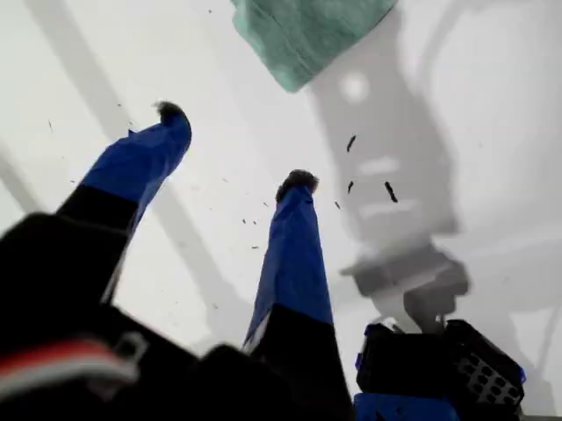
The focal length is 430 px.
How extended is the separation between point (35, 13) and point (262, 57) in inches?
5.87

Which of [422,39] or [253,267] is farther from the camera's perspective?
[253,267]

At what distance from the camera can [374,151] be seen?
0.236 m

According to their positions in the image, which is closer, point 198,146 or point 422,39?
point 422,39

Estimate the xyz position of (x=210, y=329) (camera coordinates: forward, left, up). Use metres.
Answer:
(0.403, 0.064, -0.111)

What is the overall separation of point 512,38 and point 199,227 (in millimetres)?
228

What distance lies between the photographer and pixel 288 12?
0.681ft

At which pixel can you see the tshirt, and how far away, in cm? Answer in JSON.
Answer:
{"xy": [303, 31], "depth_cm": 21.0}

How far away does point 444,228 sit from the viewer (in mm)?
250

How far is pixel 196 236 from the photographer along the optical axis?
331 millimetres

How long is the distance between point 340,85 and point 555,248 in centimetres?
14.5

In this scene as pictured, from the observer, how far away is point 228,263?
0.337 m

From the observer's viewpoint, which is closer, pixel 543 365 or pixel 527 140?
pixel 527 140

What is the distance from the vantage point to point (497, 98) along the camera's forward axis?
0.199 m

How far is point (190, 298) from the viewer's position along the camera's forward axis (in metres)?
0.384

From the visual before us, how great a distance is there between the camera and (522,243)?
0.239m

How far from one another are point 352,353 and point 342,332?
0.079 feet

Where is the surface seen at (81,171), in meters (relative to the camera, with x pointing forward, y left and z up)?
(0.331, 0.150, 0.030)
